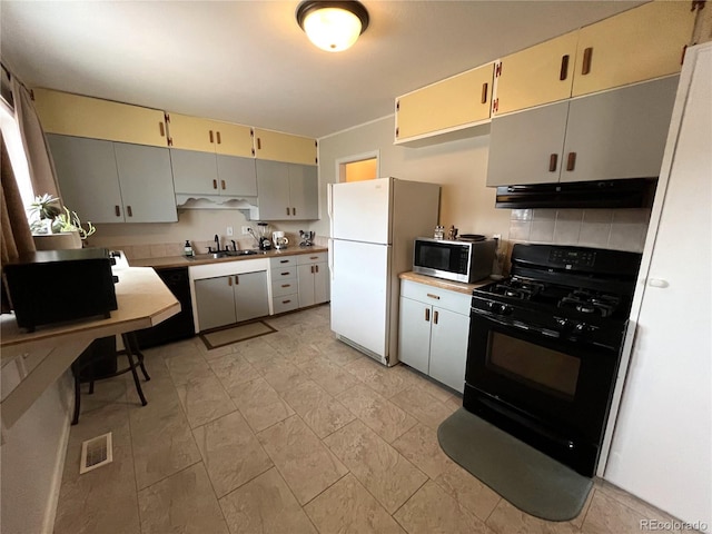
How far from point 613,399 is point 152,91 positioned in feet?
13.0

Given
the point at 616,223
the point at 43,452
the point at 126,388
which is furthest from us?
the point at 126,388

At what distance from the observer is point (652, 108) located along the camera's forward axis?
1.45m

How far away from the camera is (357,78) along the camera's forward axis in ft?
7.43

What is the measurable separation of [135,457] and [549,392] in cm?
245

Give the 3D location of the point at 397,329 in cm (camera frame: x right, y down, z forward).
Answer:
(39, 58, 263)

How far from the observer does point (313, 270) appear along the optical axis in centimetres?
409

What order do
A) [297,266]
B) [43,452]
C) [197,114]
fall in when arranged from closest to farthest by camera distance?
[43,452] → [197,114] → [297,266]

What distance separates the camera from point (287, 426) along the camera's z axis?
6.36 feet

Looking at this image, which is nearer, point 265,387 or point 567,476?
point 567,476

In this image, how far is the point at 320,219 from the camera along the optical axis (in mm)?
4438

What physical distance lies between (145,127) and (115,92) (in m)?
0.39

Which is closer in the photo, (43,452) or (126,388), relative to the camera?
(43,452)

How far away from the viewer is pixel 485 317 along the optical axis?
186 centimetres

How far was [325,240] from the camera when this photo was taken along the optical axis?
173 inches

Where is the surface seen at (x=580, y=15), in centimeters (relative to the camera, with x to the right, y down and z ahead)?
(119, -134, 151)

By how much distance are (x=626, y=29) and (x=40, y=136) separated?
13.0ft

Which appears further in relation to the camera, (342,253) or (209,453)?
(342,253)

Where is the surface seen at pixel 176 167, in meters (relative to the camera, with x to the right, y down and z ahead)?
(-1.98, -1.10, 3.15)

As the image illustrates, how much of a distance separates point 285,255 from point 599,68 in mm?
3289

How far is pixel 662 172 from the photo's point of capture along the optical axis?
125cm

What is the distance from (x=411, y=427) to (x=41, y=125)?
383cm

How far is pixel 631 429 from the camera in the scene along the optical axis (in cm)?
143
